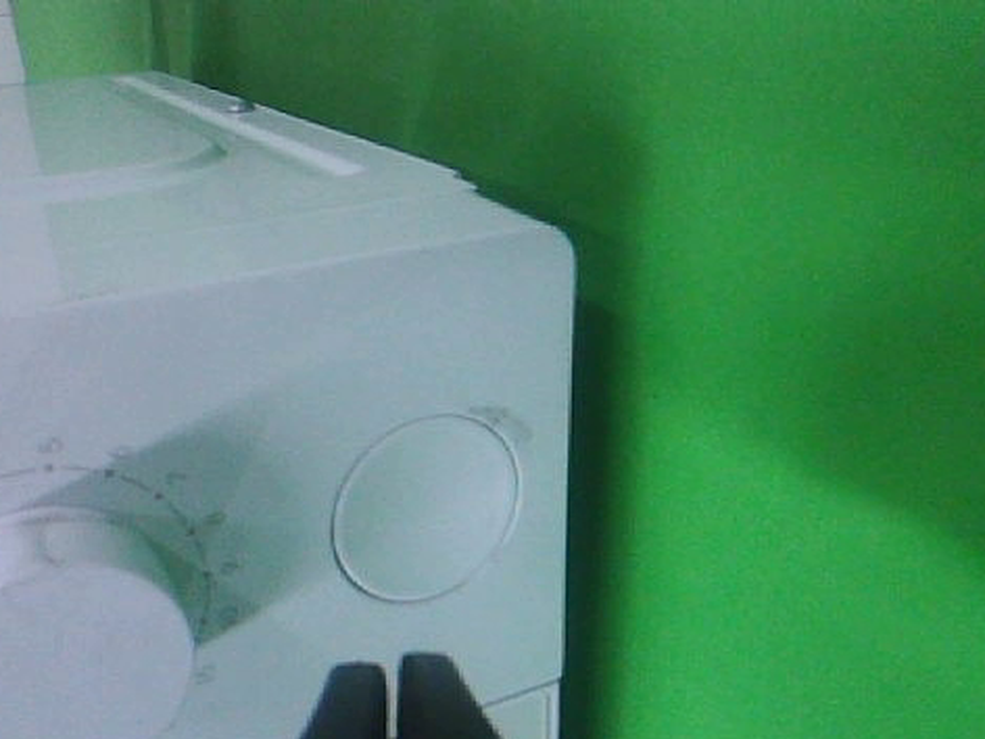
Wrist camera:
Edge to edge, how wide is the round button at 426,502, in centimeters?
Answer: 3.3cm
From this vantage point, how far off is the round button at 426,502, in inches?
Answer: 6.7in
